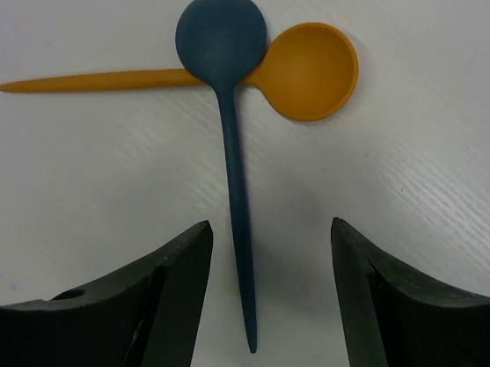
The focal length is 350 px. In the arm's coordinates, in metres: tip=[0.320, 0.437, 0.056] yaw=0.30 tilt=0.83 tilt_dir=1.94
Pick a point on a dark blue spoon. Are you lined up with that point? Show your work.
Dark blue spoon: at (222, 27)
Spot straight below the gripper: (276, 219)
Error right in the image ≈ -0.021 m
Error up in the image ≈ 0.086 m
Image right, in the arm's axes = (cos(yaw), sin(yaw)) = (cos(0.30), sin(0.30)) = (0.955, 0.296)
Image up, in the arm's axes = (-sin(yaw), cos(yaw)) = (-0.296, 0.955)
Move = error right · image right + error up · image up = -0.021 · (0.955, 0.296) + 0.086 · (-0.296, 0.955) = (-0.046, 0.076) m
Target = tip + move = (0.320, 0.437) + (-0.046, 0.076) = (0.274, 0.513) m
Length of the move = √((-0.046)² + 0.076²) = 0.089 m
Lined up (within 0.02 m)? 0.089 ≥ 0.02, so no
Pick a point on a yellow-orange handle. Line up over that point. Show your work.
Yellow-orange handle: at (121, 80)
Spot straight below the gripper: (276, 219)
Error right in the image ≈ -0.071 m
Error up in the image ≈ 0.067 m
Image right, in the arm's axes = (cos(yaw), sin(yaw)) = (cos(0.30), sin(0.30)) = (0.955, 0.296)
Image up, in the arm's axes = (-sin(yaw), cos(yaw)) = (-0.296, 0.955)
Move = error right · image right + error up · image up = -0.071 · (0.955, 0.296) + 0.067 · (-0.296, 0.955) = (-0.088, 0.043) m
Target = tip + move = (0.320, 0.437) + (-0.088, 0.043) = (0.232, 0.480) m
Length of the move = √((-0.088)² + 0.043²) = 0.098 m
Already lined up (within 0.02 m)? 0.098 ≥ 0.02, so no
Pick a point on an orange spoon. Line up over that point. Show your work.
Orange spoon: at (305, 76)
Spot straight below the gripper: (276, 219)
Error right in the image ≈ 0.016 m
Error up in the image ≈ 0.065 m
Image right, in the arm's axes = (cos(yaw), sin(yaw)) = (cos(0.30), sin(0.30)) = (0.955, 0.296)
Image up, in the arm's axes = (-sin(yaw), cos(yaw)) = (-0.296, 0.955)
Move = error right · image right + error up · image up = 0.016 · (0.955, 0.296) + 0.065 · (-0.296, 0.955) = (-0.004, 0.067) m
Target = tip + move = (0.320, 0.437) + (-0.004, 0.067) = (0.316, 0.504) m
Length of the move = √((-0.004)² + 0.067²) = 0.067 m
Already lined up (within 0.02 m)? 0.067 ≥ 0.02, so no
